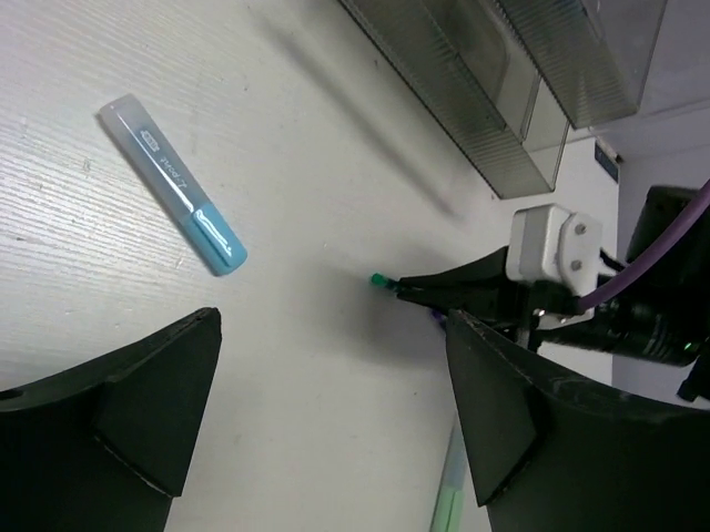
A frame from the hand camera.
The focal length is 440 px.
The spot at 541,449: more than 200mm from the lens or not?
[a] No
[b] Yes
a

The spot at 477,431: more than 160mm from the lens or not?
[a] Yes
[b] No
b

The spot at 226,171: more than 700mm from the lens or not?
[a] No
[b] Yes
a

